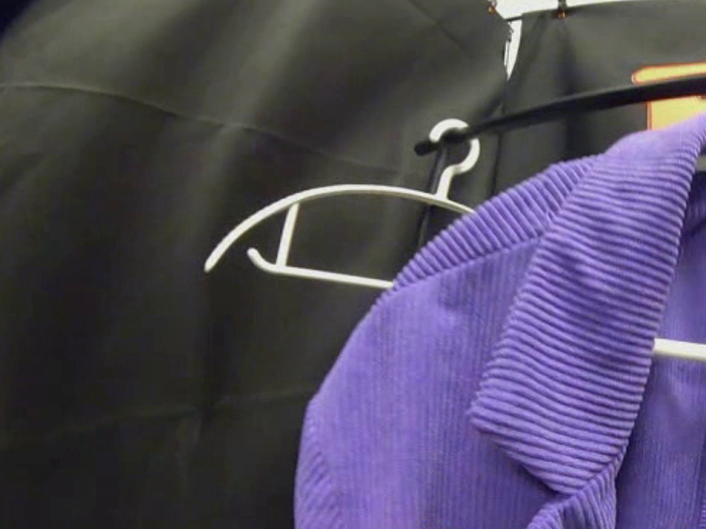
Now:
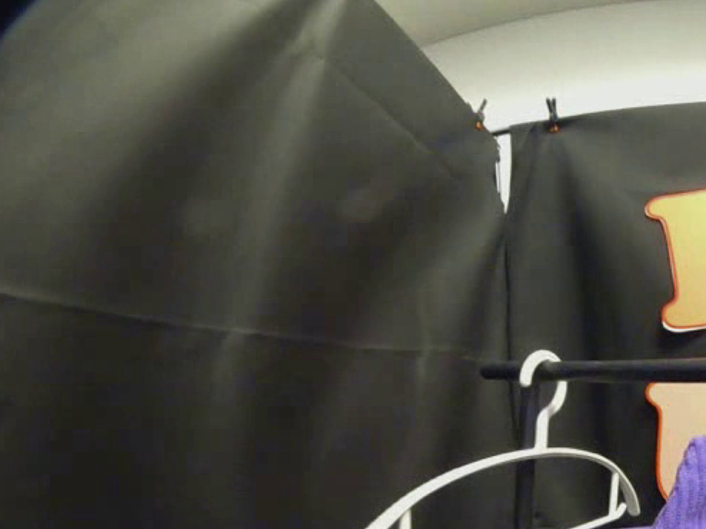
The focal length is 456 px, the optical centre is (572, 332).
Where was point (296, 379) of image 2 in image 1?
[275, 170]
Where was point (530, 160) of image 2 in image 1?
[536, 40]
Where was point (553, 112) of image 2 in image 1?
[562, 2]
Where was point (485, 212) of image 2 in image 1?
[486, 76]
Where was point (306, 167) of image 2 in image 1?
[314, 22]
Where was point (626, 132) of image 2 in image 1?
[626, 18]
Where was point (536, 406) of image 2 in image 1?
[447, 167]
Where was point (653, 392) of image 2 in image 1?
hidden
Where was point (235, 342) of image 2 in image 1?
[231, 134]
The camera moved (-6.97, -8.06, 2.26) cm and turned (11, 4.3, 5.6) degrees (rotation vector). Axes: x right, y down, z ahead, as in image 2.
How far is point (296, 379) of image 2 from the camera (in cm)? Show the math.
In image 1: (275, 170)
Lens distortion: too large to triangulate
Depth ≈ 20.6 cm
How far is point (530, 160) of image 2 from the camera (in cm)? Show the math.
In image 1: (536, 40)
Lens distortion: too large to triangulate
Depth ≈ 50.5 cm
